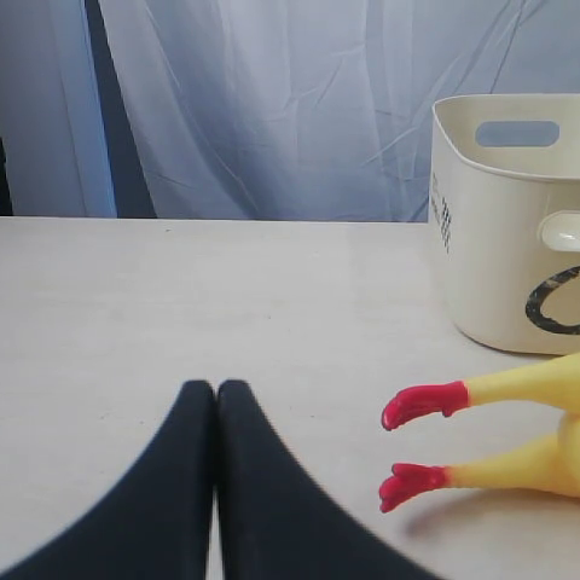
Could you tell me the side and height adjustment to line the gripper up with the yellow rubber chicken located at <560, 462>? (in m) Roughly is fine. right by 0.18 and down by 0.14
0.1 m forward along the gripper axis — would that still leave it short of the yellow rubber chicken located at <560, 462>? Write 1 for yes and 0 for no. 1
